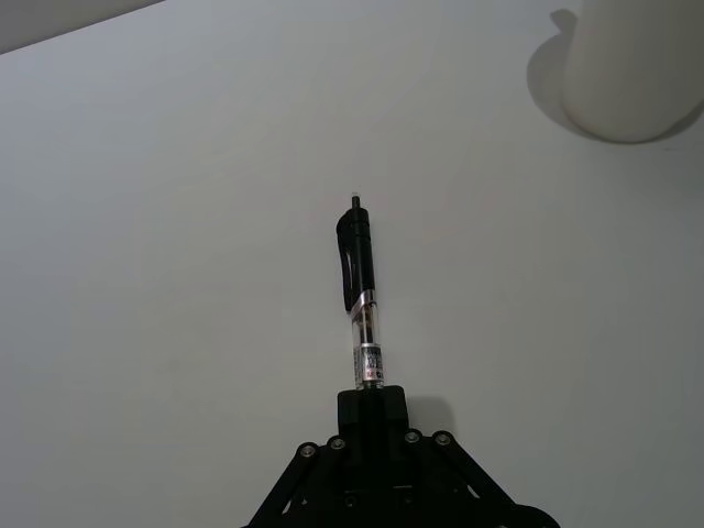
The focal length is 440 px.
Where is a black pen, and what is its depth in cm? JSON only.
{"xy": [353, 226], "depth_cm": 20.5}
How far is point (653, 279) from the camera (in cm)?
19.5
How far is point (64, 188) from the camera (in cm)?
23.5
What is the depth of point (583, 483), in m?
0.16
